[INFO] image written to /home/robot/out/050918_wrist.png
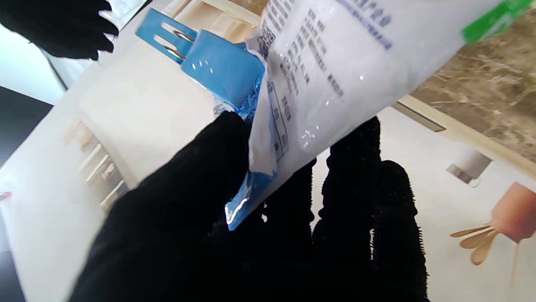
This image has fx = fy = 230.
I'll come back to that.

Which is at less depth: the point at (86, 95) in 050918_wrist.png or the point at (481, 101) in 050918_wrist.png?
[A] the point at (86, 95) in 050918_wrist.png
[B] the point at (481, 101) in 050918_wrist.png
[B] the point at (481, 101) in 050918_wrist.png
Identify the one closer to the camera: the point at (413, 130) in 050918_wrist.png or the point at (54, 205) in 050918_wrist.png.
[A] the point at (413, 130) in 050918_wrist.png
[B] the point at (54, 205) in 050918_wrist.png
[A] the point at (413, 130) in 050918_wrist.png
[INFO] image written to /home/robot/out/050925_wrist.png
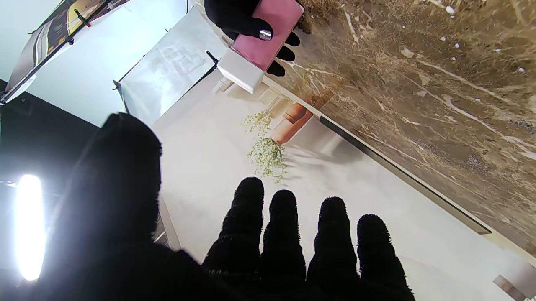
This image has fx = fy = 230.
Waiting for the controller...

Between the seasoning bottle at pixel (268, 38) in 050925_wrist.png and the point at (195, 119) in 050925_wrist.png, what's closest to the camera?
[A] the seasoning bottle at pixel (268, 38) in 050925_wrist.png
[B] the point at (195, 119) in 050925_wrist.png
[A] the seasoning bottle at pixel (268, 38) in 050925_wrist.png
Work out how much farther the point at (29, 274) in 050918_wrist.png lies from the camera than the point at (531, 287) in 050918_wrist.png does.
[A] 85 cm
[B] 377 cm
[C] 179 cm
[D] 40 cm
[D] 40 cm
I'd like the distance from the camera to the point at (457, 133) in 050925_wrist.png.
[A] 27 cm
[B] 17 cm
[A] 27 cm
